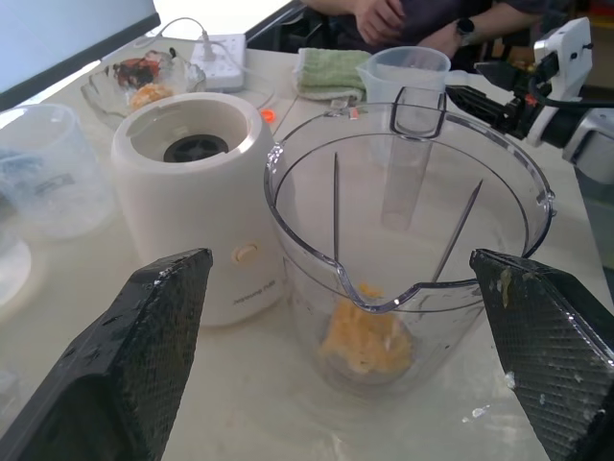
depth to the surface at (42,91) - 70.5 cm
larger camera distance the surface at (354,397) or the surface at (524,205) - The surface at (354,397)
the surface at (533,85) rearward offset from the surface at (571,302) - 27.7 cm
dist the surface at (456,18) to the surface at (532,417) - 96.3 cm
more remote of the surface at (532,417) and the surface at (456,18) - The surface at (456,18)
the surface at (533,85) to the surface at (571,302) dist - 35.5 cm
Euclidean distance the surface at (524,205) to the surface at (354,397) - 18.8 cm
